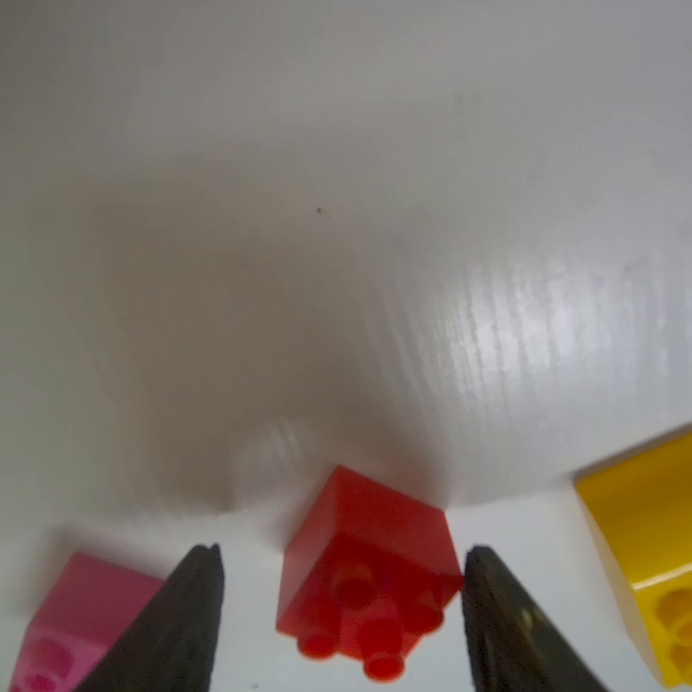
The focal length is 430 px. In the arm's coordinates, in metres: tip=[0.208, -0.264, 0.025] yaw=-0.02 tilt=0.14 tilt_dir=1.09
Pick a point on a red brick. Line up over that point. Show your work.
Red brick: at (368, 575)
Spot straight below the gripper: (342, 568)
Error right in the image ≈ 0.005 m
Error up in the image ≈ 0.009 m
Image right, in the arm's axes = (cos(yaw), sin(yaw)) = (cos(-0.02), sin(-0.02)) = (1.000, -0.020)
Image up, in the arm's axes = (-sin(yaw), cos(yaw)) = (0.020, 1.000)
Move = error right × image right + error up × image up = 0.005 × (1.000, -0.020) + 0.009 × (0.020, 1.000) = (0.005, 0.009) m
Target = tip + move = (0.208, -0.264) + (0.005, 0.009) = (0.213, -0.255) m
Length of the move = √(0.005² + 0.009²) = 0.010 m
Lined up before the move (within 0.02 m)? 0.010 < 0.02, so yes
